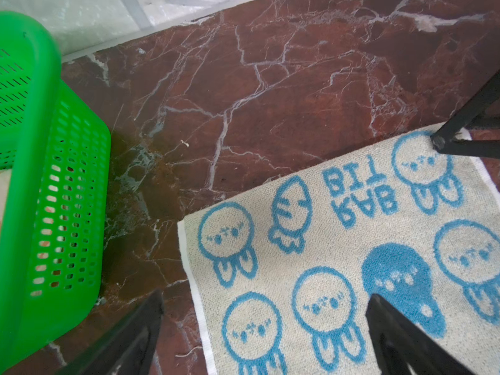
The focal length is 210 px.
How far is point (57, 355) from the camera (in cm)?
19.0
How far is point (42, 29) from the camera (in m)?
0.153
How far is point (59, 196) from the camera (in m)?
0.155
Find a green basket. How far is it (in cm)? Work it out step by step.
Position in the image: (32, 129)
Edge pixels: (37, 22), (37, 349)
Size in the image = 349 - 22 = 327 px
True size: about 21.7 cm
Depth = focal length * true size / size in the image = 210 * 21.7 / 327 = 13.9 cm
